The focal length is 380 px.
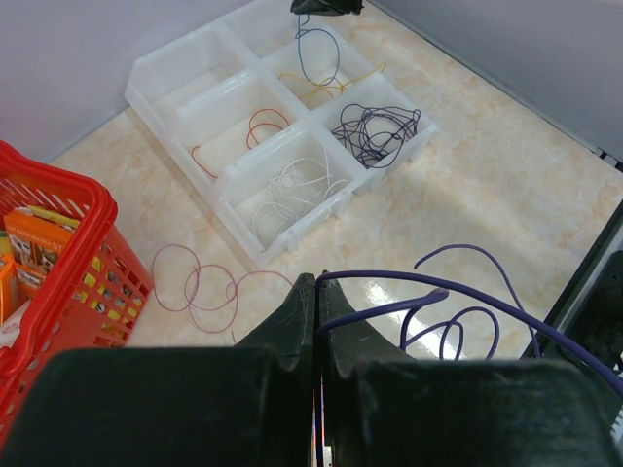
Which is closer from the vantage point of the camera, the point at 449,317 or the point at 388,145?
the point at 449,317

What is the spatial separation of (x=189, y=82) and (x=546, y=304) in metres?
0.664

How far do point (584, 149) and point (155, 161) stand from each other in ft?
2.354

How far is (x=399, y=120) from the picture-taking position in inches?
24.95

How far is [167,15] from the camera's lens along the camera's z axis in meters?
0.593

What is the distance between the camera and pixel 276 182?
579 mm

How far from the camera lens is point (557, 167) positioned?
0.631 meters

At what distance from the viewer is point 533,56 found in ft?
2.183

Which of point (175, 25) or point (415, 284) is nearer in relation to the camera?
point (415, 284)

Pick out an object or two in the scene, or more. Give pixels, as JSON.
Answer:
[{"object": "thin dark red cable", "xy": [195, 286]}, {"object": "purple cable", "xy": [465, 289]}, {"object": "clear tray", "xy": [238, 230]}]

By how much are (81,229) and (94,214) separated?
0.015 m

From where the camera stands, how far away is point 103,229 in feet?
1.026

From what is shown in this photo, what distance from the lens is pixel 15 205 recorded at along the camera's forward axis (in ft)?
1.297

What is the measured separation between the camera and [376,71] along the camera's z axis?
58.1cm

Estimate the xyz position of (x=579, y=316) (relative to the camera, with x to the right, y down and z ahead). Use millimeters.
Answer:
(371, 117, 530)

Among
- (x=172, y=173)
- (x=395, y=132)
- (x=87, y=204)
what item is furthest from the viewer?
(x=395, y=132)

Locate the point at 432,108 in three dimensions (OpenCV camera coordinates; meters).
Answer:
(0.203, -0.219, 0.661)

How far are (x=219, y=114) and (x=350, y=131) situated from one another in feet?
0.676
